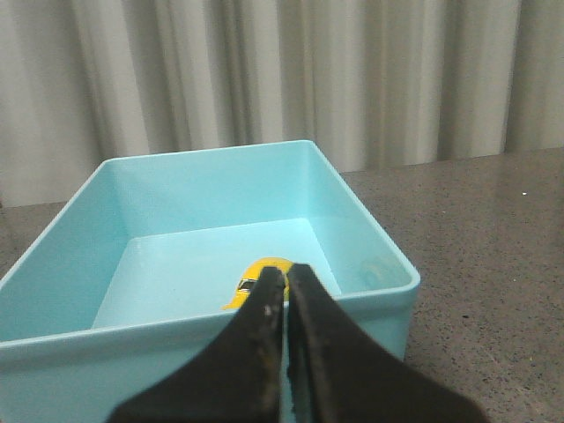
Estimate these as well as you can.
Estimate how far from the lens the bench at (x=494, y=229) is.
51.1 cm
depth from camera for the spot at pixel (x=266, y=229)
52.6 cm
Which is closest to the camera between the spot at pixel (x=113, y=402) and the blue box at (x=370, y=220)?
the spot at pixel (x=113, y=402)
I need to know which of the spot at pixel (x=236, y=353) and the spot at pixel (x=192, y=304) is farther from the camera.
the spot at pixel (x=192, y=304)
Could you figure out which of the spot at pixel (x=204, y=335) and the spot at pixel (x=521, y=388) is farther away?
the spot at pixel (x=521, y=388)
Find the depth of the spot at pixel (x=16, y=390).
22.4 cm
